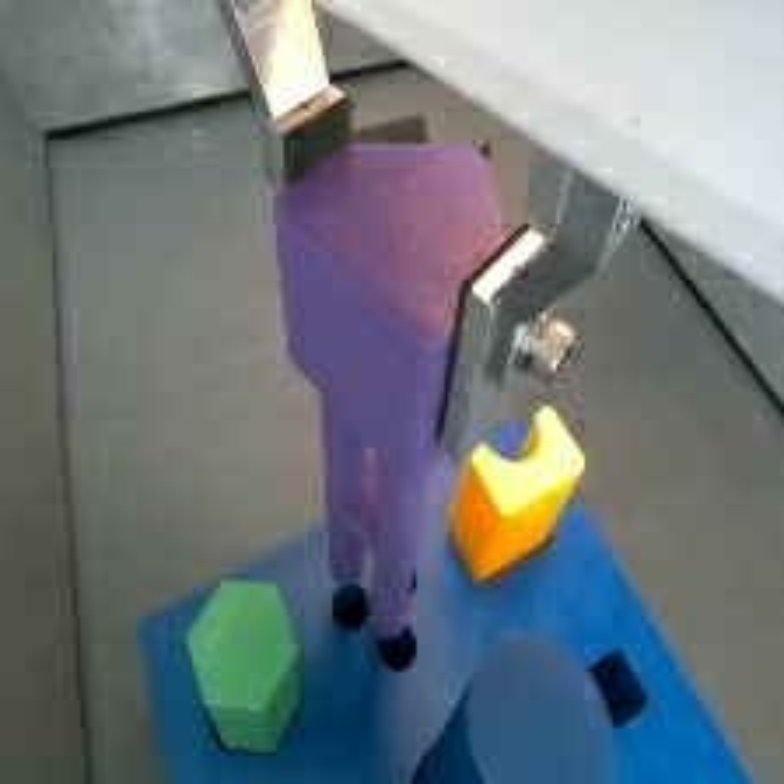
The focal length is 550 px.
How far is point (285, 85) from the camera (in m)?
0.136
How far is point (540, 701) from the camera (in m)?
0.152
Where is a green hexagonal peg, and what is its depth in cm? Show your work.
Position in the image: (246, 659)
Opposite edges: (199, 679), (297, 654)
Apparent size = √((297 - 199)² + (679 - 654)²) = 101 px
Physical size ≈ 3.6 cm
Distance = focal length × physical size / apparent size = 550 × 3.6 / 101 = 19.6 cm
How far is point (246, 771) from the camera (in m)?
0.234
